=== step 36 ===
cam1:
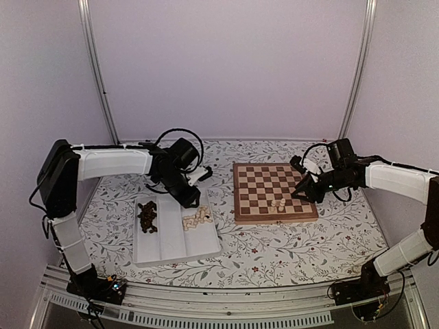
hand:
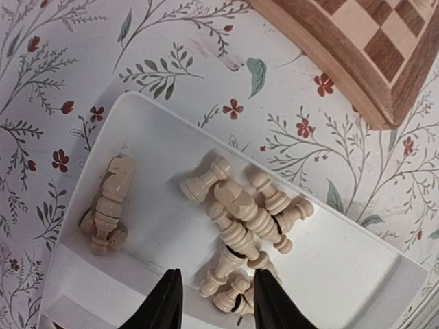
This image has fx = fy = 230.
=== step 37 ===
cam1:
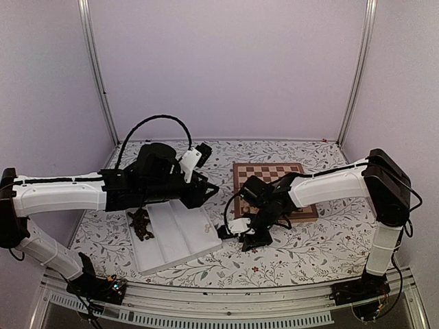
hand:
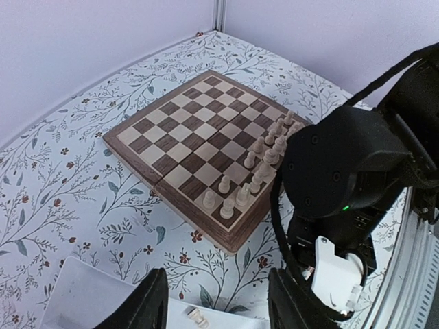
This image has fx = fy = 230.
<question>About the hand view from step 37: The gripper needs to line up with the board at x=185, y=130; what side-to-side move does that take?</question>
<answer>Best guess: 2.2 inches to the left.</answer>
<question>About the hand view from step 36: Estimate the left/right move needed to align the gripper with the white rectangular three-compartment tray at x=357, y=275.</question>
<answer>My estimate is 4.7 inches to the right.</answer>
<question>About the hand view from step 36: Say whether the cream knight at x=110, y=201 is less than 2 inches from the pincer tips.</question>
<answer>Nope</answer>
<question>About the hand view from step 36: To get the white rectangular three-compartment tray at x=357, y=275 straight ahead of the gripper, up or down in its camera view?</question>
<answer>Move the hand down.</answer>
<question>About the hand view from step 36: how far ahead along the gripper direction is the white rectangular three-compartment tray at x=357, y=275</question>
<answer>About 1.5 inches, forward only.</answer>
